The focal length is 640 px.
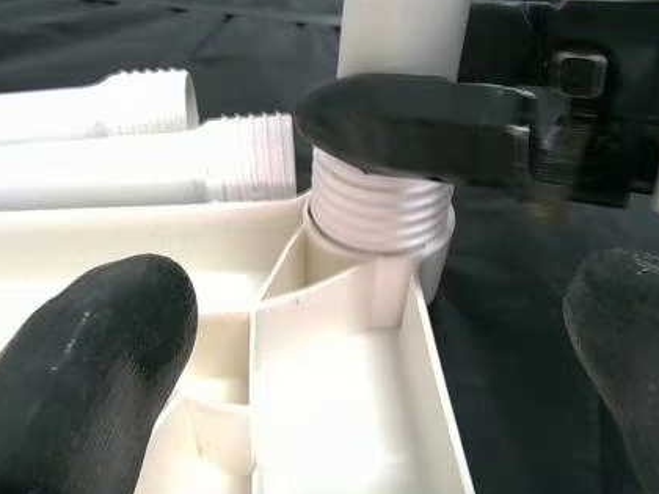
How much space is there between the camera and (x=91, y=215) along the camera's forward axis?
243mm

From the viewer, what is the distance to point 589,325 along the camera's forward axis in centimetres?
9.4

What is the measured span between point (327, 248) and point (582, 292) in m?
0.139

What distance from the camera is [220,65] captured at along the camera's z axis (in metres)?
0.431

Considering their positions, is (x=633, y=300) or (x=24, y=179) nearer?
(x=633, y=300)

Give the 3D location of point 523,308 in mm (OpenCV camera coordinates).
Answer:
(79, 25, 256)

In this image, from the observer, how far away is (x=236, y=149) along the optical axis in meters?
0.271

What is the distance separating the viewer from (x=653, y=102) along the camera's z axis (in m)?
0.164

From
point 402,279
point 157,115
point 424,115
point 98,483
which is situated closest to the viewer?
point 98,483

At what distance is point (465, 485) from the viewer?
0.171m

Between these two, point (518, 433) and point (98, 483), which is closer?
point (98, 483)

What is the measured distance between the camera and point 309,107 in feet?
0.638

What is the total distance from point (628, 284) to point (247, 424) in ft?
0.428

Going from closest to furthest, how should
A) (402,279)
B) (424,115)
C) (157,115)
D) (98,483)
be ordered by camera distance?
(98,483), (424,115), (402,279), (157,115)

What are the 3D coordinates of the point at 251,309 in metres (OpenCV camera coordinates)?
(-0.026, 0.021, 0.213)

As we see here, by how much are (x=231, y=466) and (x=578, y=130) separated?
0.464ft

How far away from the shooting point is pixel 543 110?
0.546 feet

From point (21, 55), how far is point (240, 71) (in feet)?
0.487

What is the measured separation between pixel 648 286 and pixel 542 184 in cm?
9.3

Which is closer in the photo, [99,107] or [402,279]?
[402,279]

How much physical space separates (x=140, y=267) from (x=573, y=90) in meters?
0.132

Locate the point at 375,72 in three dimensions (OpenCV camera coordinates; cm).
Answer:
(1.4, -5.2, 19.0)

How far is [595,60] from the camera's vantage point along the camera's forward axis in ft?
0.542
